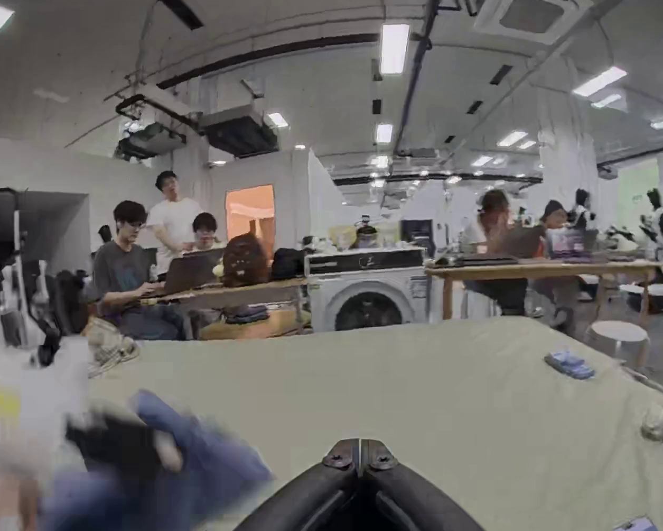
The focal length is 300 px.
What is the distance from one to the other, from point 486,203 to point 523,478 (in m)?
2.195

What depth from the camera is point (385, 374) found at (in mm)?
684

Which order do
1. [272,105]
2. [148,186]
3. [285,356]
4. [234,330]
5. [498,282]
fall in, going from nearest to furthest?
[285,356]
[234,330]
[498,282]
[148,186]
[272,105]

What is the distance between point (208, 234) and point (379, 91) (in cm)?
621.7

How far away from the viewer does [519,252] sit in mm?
1670

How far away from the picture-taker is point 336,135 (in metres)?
7.580

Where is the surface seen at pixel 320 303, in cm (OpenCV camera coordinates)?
(-5.3, 18.6, 148.7)

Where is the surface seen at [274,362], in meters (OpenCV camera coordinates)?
(-0.173, 0.283, 0.856)

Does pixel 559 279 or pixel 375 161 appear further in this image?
pixel 375 161

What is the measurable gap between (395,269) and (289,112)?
7.022 metres

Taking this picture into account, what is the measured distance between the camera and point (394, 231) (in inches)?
292.46

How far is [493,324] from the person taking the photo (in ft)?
3.174

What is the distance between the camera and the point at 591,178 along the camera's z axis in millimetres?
4646

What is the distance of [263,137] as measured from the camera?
5.739m

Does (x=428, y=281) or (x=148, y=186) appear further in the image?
(x=148, y=186)

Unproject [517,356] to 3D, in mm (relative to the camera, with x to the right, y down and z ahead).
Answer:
(489, 227, 660)

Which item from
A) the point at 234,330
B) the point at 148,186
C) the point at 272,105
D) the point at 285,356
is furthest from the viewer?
the point at 272,105

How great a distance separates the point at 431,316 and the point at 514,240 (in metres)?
0.799

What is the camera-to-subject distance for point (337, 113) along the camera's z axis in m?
7.214

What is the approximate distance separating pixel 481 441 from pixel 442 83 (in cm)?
819.0

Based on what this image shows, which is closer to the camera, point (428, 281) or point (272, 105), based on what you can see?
point (428, 281)

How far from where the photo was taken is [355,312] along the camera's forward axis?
149.4 centimetres

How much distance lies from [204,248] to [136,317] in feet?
2.905
